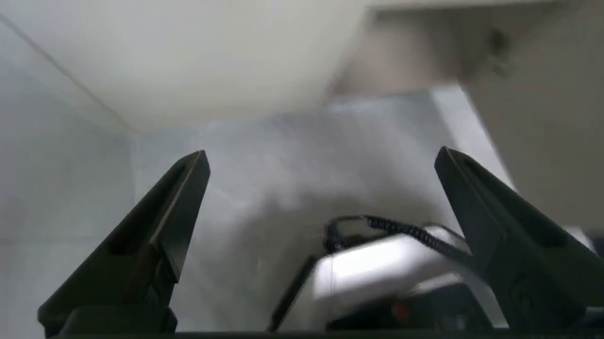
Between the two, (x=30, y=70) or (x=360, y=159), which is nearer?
(x=30, y=70)

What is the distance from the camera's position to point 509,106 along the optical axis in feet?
2.258

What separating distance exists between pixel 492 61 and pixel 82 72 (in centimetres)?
78.6

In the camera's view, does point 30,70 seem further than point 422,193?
No

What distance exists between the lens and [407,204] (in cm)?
81.7

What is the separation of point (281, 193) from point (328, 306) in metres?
0.310

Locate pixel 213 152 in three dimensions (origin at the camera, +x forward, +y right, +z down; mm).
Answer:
(739, -209, -52)

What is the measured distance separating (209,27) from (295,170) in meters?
0.451

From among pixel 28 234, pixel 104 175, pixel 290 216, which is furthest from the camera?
pixel 290 216

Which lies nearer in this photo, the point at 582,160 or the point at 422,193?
the point at 582,160

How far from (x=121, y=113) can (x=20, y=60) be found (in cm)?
17.5

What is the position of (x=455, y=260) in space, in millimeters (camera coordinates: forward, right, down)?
(561, 282, 159)

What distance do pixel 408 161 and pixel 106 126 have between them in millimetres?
711

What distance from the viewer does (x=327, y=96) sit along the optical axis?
2.188 ft

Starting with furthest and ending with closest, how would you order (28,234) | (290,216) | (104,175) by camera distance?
(290,216)
(104,175)
(28,234)

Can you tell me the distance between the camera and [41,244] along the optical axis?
1.171 ft

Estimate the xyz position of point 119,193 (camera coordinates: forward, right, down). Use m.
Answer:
(0.595, -0.352, 0.038)

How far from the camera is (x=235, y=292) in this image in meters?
0.692

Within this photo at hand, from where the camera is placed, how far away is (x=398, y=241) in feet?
1.768

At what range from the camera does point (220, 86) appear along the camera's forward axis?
515mm

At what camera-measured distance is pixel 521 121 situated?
2.208 ft

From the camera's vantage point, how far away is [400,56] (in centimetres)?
75.9

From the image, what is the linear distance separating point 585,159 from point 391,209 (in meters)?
0.399
